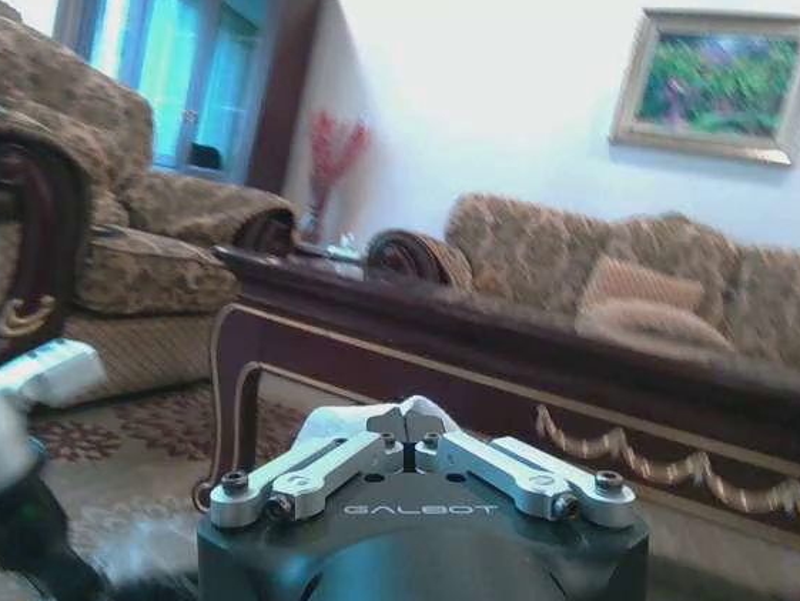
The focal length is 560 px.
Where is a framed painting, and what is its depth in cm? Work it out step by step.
Location: (718, 82)
Edges: (710, 153), (730, 13)
Apparent size = √((730 − 710)² + (153 − 13)²) = 141 px
True size ≈ 65.6 cm
Distance = focal length × true size ÷ apparent size = 560 × 65.6 ÷ 141 = 260.5 cm
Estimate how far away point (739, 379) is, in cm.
73.9
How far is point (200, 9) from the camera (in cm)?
329.4
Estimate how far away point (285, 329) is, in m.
1.016
